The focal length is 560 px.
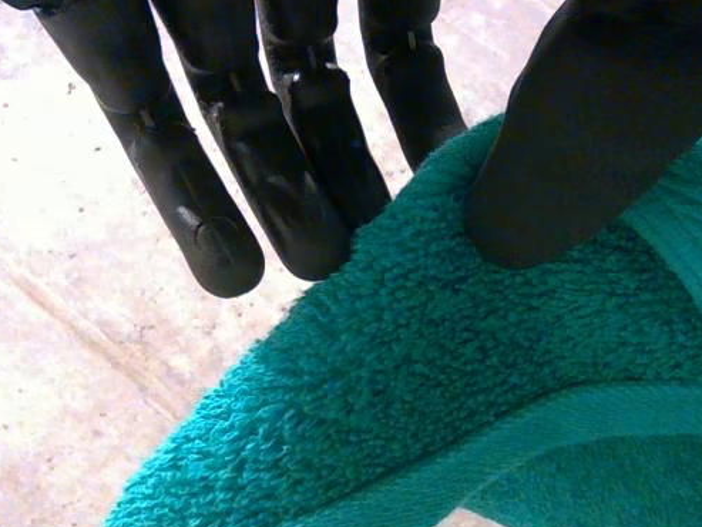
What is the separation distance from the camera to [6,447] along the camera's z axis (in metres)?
0.626

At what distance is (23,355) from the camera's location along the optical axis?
682 mm

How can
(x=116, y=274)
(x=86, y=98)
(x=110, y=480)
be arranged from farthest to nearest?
(x=86, y=98)
(x=116, y=274)
(x=110, y=480)

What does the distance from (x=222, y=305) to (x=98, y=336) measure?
0.156 metres

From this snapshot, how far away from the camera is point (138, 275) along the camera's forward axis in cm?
76.2

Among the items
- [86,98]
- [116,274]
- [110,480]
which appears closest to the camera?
[110,480]

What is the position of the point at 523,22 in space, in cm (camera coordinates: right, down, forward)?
(37.1, -52.0, 119.7)

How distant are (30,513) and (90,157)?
495 mm

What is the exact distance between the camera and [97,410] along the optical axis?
66.2 cm

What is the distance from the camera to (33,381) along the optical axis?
66.9 cm

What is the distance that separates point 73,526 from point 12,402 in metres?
0.162

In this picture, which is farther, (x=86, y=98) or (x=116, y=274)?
(x=86, y=98)

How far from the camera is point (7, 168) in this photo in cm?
81.4

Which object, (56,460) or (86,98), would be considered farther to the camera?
(86,98)

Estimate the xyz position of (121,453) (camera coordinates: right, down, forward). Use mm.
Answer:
(-262, 218, 642)

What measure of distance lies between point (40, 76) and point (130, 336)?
488 millimetres

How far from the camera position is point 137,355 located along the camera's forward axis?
705mm

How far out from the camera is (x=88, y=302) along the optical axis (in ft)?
2.398

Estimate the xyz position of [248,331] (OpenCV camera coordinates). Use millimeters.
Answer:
(-135, 90, 747)

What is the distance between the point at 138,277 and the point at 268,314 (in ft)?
0.590

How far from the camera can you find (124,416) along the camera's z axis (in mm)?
664
